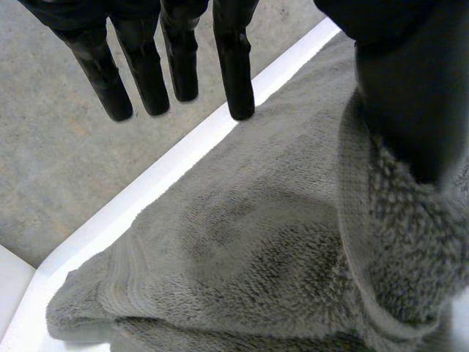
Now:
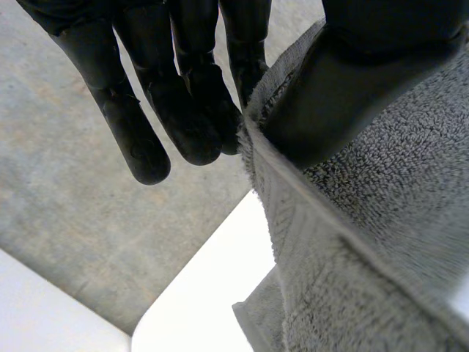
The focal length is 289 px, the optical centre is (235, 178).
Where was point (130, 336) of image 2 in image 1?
[35, 268]
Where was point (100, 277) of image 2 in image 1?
[6, 205]
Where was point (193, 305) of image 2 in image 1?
[98, 242]
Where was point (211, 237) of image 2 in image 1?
[137, 179]
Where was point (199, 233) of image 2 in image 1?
[124, 173]
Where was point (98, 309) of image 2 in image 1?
[1, 238]
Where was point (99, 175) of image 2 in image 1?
[8, 92]
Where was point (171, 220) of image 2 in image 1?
[93, 154]
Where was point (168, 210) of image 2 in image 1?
[90, 144]
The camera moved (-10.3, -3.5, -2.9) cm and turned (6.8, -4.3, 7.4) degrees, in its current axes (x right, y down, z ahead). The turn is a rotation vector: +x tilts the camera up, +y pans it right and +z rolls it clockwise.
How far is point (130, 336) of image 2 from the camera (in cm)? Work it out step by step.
Match in image 1: (35, 268)
Lens distortion: small
Corrected for the turn = (35, 268) rotated by (-6.8, 4.3, -7.4) degrees = (72, 326)
Shift in x = 72 - 130 = -58 px
Pixels from centre = 72 - 235 = -163 px
Depth = (focal length · move right - pixels from centre · move ahead) / shift = (289 · (-10.3) - (-163) · (-2.9)) / (-58) = (-2976.7 - 472.7) / (-58) = -3449.4 / (-58) = 59.5 cm
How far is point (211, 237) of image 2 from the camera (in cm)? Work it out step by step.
Match in image 1: (137, 179)
Lens distortion: small
Corrected for the turn = (137, 179) rotated by (-6.8, 4.3, -7.4) degrees = (163, 224)
Shift in x = 163 - 211 = -48 px
Pixels from centre = 163 - 235 = -72 px
Depth = (focal length · move right - pixels from centre · move ahead) / shift = (289 · (-10.3) - (-72) · (-2.9)) / (-48) = (-2976.7 - 208.8) / (-48) = -3185.5 / (-48) = 66.4 cm
